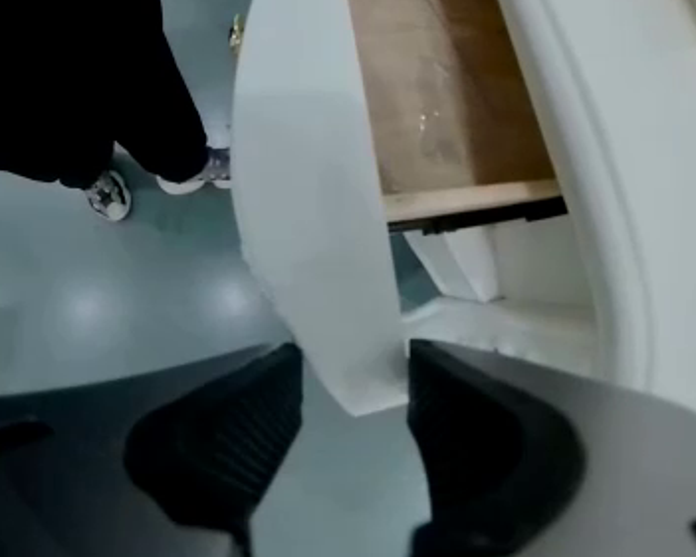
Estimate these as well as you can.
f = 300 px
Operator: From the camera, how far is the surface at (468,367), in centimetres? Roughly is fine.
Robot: About 8 centimetres.
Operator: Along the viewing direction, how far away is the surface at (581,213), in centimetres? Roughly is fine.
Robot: Roughly 10 centimetres from the viewpoint.
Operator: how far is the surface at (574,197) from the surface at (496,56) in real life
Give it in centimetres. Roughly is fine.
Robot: They're about 22 centimetres apart.
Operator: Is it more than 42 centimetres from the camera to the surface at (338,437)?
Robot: yes
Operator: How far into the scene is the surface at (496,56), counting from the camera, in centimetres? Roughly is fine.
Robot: Its depth is about 22 centimetres.
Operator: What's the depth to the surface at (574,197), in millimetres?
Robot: Maybe 105 millimetres.
